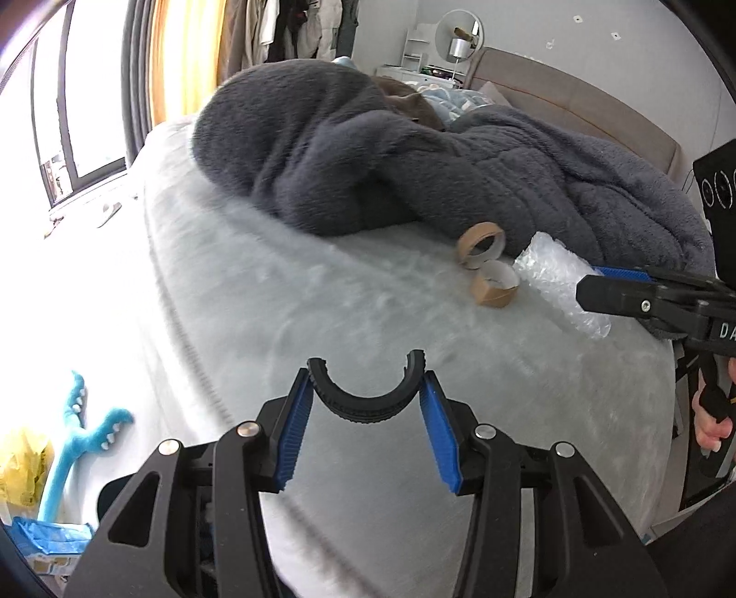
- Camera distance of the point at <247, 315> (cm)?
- That's 18.3 cm.
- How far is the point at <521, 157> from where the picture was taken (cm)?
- Roughly 32.1 cm from the viewpoint.
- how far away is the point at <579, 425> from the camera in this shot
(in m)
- 0.148 m, roughly.
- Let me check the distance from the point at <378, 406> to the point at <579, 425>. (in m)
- About 0.166 m apart.
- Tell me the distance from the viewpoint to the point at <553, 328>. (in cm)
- It's 22.2 cm away.
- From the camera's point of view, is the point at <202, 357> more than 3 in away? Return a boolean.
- True
